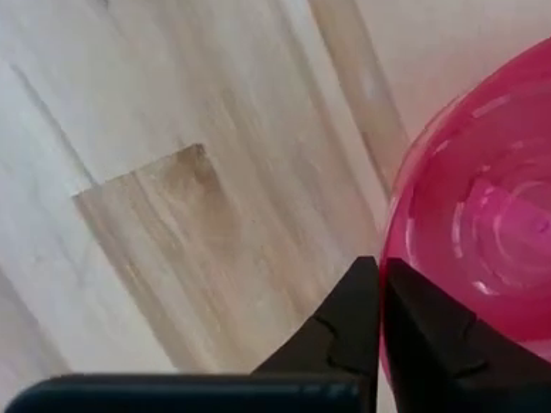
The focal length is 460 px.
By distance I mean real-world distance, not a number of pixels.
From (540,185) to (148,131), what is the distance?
11.9cm

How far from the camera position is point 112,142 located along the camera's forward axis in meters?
0.147

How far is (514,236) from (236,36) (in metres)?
0.103

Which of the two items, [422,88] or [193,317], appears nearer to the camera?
[422,88]

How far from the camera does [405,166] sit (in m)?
0.140

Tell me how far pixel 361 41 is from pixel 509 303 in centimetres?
9.2

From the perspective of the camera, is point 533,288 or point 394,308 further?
point 533,288

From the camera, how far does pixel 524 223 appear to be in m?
0.131

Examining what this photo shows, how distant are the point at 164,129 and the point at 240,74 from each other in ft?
0.095

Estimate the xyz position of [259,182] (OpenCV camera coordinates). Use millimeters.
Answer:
(-5, -8, 148)

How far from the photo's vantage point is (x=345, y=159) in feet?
0.471

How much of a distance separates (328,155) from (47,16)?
89 mm

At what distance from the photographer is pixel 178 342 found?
165 mm

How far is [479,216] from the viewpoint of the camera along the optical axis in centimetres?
13.3

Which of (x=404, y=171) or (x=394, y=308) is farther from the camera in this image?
(x=404, y=171)

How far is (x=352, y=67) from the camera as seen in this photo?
13.6 cm

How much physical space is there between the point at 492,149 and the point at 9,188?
0.147 m

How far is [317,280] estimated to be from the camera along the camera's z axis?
6.12 inches

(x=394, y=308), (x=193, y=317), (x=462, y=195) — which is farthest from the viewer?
(x=193, y=317)

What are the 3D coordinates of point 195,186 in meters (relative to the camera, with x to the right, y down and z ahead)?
(-0.025, -0.006, 0.149)

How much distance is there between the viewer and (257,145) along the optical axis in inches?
5.69

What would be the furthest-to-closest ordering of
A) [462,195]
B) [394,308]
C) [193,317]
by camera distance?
[193,317] → [462,195] → [394,308]

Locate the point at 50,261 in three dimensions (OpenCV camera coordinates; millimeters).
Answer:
(-72, 18, 159)
